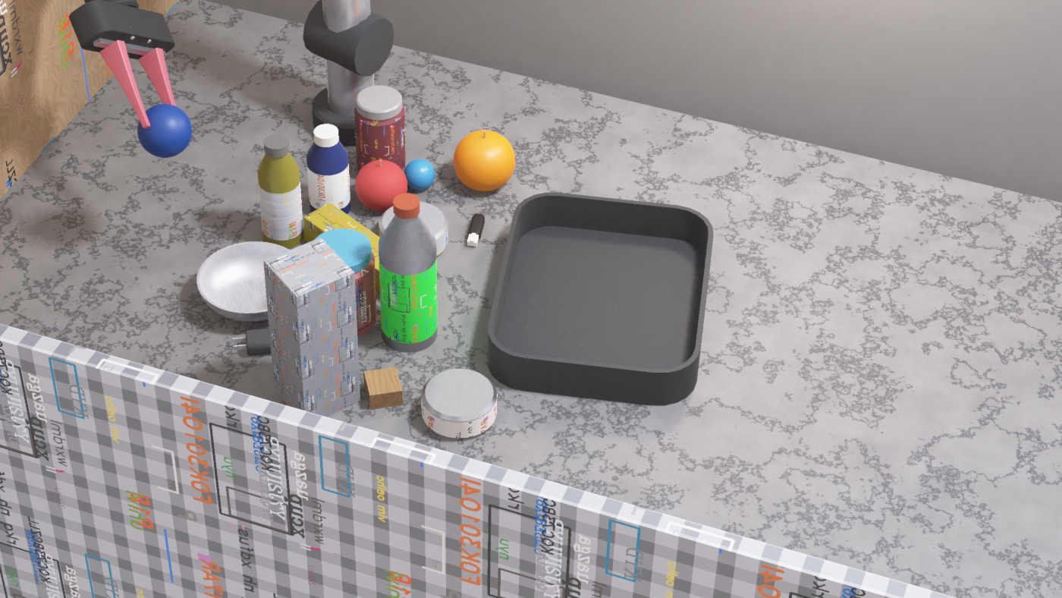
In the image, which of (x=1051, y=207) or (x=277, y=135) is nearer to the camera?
(x=277, y=135)

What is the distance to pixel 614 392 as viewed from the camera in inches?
91.76

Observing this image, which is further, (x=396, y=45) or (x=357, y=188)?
(x=396, y=45)

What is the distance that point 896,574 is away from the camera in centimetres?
215.7

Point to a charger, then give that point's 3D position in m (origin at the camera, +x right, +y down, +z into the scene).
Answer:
[255,342], at (-0.320, 0.051, 2.371)

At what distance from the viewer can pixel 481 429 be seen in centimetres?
228.7

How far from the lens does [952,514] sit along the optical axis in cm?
222.2

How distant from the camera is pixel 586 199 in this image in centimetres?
253.2

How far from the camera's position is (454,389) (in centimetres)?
229.8

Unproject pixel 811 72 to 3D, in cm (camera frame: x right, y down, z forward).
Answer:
(37.2, -30.1, 271.4)

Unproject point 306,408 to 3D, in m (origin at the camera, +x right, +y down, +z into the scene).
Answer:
(-0.251, 0.122, 2.282)

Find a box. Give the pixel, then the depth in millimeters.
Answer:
(312, 328), 2214 millimeters

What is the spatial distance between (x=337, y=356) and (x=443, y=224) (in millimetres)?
315

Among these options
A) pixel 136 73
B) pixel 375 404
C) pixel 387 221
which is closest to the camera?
pixel 375 404

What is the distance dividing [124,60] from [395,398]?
504 mm

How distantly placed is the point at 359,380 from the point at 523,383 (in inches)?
7.43

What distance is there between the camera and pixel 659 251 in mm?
2535

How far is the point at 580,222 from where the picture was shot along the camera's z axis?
255.8 cm

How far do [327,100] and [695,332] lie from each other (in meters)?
0.618
